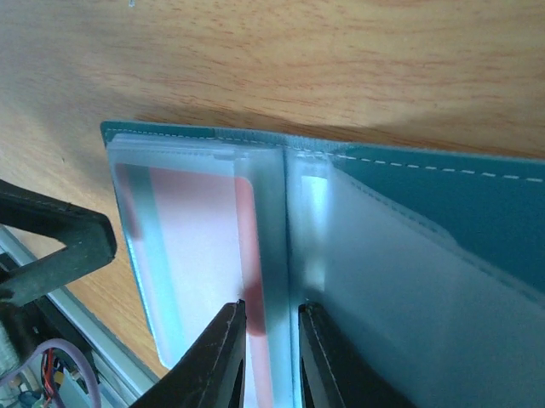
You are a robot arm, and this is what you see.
up/down in my cam frame to face the card holder near (417, 246)
up
What distance is the card holder near (417, 246) from the camera at? Report lengths in inches. No need to be exact.
3
To get my fingers lined up with the card holder near (417, 246), which way and how far do I move sideways? Report lengths in inches. No need to be exact. Use signs: + is right.
+1
